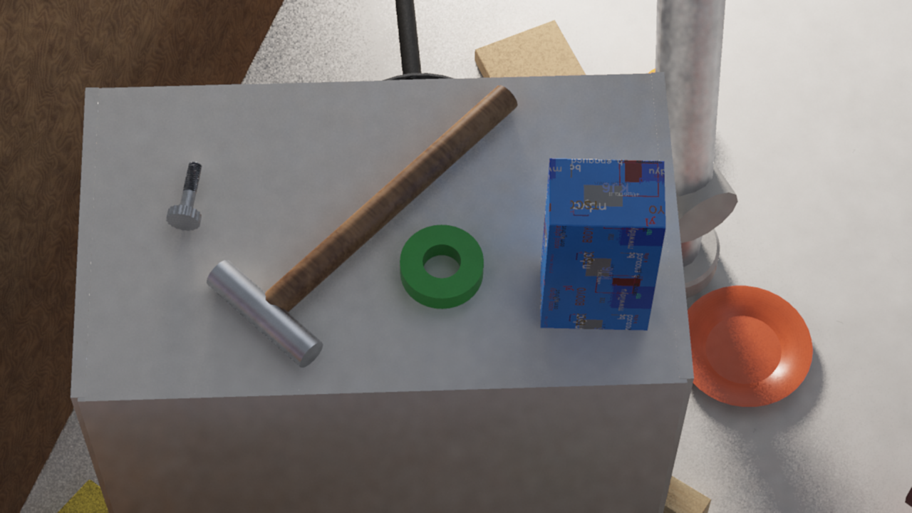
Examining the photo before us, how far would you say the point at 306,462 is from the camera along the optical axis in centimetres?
197.5

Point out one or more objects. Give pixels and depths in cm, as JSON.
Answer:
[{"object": "plate", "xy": [747, 345], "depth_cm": 252.9}]

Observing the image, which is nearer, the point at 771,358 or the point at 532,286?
the point at 532,286

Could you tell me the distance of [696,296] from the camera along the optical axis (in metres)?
2.56

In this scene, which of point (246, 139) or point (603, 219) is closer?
point (603, 219)

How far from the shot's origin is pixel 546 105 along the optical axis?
6.533 feet

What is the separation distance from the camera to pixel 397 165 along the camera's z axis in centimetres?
196.0

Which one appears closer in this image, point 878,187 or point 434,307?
point 434,307

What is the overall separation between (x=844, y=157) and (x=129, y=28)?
0.84 metres

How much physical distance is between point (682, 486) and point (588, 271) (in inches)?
26.15

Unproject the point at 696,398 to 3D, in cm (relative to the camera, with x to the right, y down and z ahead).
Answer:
(26.4, 15.6, 250.2)

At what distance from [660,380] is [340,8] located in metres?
1.02

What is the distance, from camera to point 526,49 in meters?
2.69

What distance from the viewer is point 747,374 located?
2.51 meters

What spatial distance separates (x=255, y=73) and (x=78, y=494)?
57.6cm

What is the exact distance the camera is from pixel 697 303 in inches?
100.07

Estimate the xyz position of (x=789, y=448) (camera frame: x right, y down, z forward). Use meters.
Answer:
(0.362, 0.208, 2.474)

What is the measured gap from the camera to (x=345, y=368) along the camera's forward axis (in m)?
1.87
